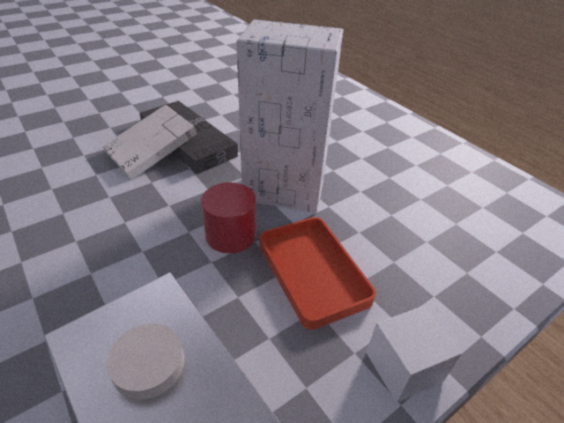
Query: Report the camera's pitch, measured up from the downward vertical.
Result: Approximately 48 deg.
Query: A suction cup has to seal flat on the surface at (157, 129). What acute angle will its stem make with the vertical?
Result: Approximately 17 deg.
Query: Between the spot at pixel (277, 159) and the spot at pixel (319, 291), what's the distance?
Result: Approximately 0.101 metres.
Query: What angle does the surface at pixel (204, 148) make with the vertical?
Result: Approximately 90 deg.
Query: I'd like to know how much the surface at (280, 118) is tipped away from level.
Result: Approximately 90 deg.
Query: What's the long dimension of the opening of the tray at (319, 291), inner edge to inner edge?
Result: Approximately 0.078 metres.
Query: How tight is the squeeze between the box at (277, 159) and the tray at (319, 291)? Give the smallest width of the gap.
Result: Approximately 0.016 metres.
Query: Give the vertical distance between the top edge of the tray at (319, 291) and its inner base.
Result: Approximately 0.008 metres.
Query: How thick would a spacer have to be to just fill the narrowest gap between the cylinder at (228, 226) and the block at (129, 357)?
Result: Approximately 0.055 metres.
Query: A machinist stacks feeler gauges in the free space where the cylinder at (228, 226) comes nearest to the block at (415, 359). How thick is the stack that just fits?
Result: Approximately 0.109 metres.
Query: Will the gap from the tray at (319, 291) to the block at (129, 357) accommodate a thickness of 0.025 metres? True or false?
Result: True.
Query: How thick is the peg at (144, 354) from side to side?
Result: Approximately 0.032 metres.
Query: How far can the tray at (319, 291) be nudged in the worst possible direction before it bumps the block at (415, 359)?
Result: Approximately 0.025 metres.
